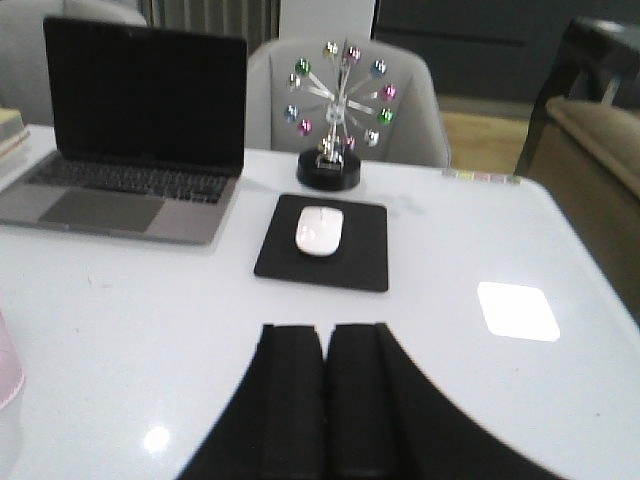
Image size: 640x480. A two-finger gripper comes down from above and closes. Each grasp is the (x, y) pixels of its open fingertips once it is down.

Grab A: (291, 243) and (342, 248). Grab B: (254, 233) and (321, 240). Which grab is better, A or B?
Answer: A

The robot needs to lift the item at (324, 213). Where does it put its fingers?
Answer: [[289, 233], [347, 241]]

